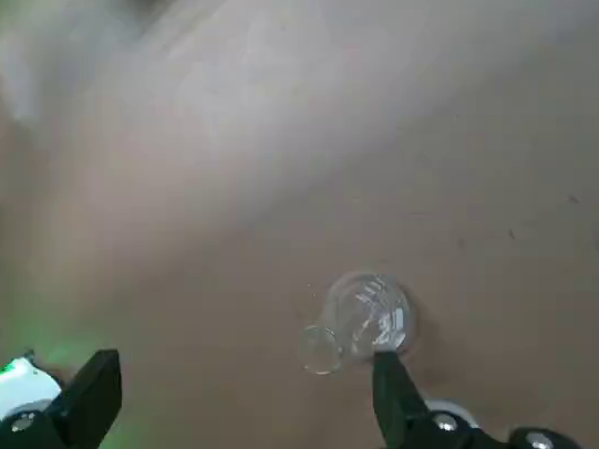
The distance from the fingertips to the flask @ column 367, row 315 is 30.6 centimetres.
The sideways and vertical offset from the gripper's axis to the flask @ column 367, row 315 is 10.3 centimetres right and 9.1 centimetres down.
